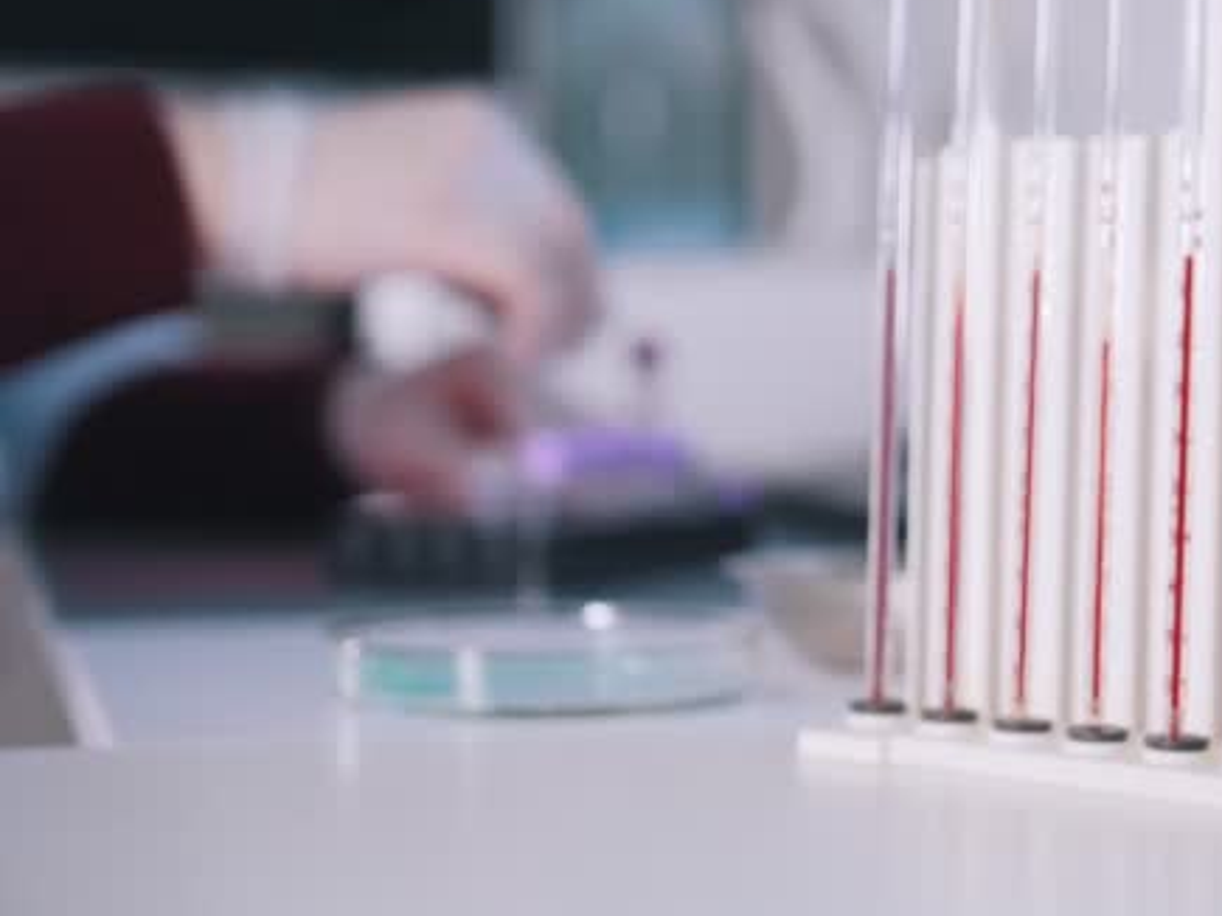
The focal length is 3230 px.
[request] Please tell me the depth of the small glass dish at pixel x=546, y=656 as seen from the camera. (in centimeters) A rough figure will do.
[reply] 64 cm.
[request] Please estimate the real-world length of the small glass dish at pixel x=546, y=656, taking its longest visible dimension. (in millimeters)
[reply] 84 mm.
